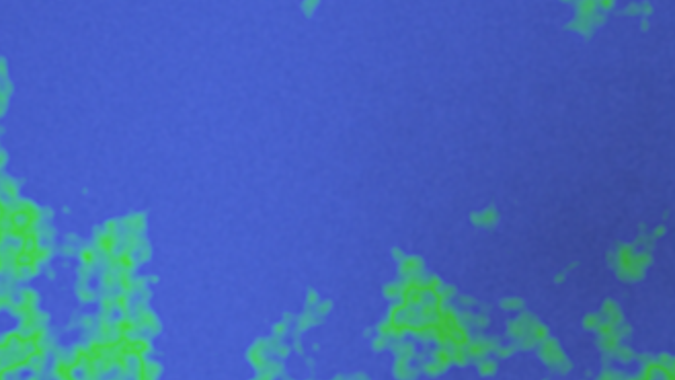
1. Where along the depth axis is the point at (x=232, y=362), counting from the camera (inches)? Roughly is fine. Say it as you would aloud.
Eight inches.
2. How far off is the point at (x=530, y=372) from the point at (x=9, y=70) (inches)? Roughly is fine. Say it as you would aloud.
Six inches.
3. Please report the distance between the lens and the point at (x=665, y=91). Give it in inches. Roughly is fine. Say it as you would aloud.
Eight inches.
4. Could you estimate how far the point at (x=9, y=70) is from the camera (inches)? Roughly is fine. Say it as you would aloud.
Eight inches.
